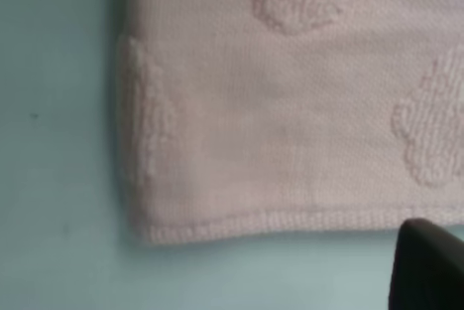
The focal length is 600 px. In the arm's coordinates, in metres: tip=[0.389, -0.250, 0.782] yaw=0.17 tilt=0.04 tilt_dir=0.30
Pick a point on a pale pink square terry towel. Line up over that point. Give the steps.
Pale pink square terry towel: pixel (290, 44)
Where the gripper would land: (150, 158)
Gap right in the image ≈ 0.034 m
Gap up in the image ≈ 0.027 m
Image right, in the arm's axes = (cos(yaw), sin(yaw)) = (cos(0.17), sin(0.17)) = (0.986, 0.169)
Image up, in the arm's axes = (-sin(yaw), cos(yaw)) = (-0.169, 0.986)
Move = gap right × image right + gap up × image up = 0.034 × (0.986, 0.169) + 0.027 × (-0.169, 0.986) = (0.029, 0.032) m
Target = tip + move = (0.389, -0.250) + (0.029, 0.032) = (0.418, -0.218) m
Length of the move = √(0.029² + 0.032²) = 0.043 m
Already lined up (within 0.02 m)? 0.043 ≥ 0.02, so no
